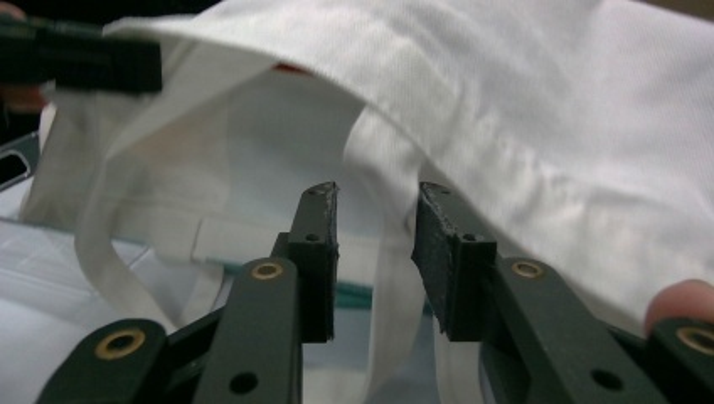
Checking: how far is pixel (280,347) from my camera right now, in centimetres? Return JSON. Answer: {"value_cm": 5.2}
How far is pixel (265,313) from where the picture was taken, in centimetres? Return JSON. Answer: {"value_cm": 5.8}
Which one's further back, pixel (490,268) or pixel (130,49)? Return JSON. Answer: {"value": "pixel (130,49)"}
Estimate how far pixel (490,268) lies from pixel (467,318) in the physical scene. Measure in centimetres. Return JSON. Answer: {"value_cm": 1.3}
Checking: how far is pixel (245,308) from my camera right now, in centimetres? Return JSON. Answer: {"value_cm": 6.0}
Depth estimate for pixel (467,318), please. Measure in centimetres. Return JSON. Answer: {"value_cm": 7.8}
